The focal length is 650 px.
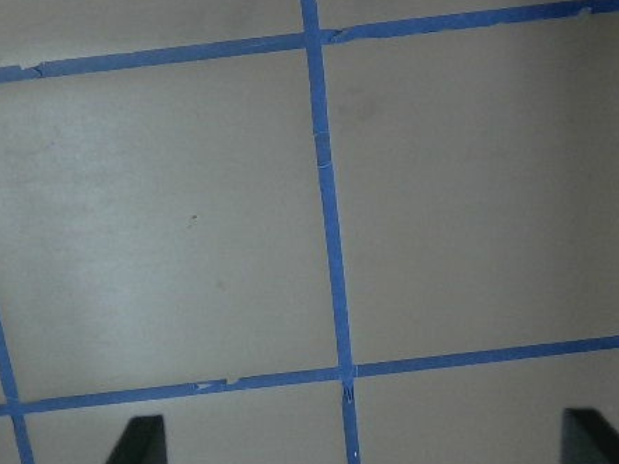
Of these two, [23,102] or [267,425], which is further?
[267,425]

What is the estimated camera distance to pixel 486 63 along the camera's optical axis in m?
0.418

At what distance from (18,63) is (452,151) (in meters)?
0.289

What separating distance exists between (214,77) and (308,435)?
0.893ft

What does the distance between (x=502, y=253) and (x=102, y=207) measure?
0.912 ft

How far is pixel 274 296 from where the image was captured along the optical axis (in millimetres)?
464

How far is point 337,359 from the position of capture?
0.480m

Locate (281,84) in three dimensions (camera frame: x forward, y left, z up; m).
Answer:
(0.419, 0.018, 0.096)

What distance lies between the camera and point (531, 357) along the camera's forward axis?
48.2 cm

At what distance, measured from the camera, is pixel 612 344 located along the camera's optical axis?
18.91 inches

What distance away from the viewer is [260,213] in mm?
445

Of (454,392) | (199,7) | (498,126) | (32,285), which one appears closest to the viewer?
(199,7)

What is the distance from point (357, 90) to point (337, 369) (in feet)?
0.666

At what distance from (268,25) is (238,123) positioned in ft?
0.217

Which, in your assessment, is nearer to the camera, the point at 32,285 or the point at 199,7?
the point at 199,7

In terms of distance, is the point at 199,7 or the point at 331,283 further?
the point at 331,283

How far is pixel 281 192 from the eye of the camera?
0.441m

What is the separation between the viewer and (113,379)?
482mm

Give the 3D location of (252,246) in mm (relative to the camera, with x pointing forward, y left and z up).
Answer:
(453, 40, -10)

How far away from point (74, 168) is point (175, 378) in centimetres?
16.7

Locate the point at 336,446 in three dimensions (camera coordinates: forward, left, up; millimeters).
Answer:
(501, -20, -162)

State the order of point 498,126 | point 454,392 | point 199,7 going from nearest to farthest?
point 199,7 < point 498,126 < point 454,392

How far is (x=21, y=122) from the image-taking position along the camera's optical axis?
424 millimetres
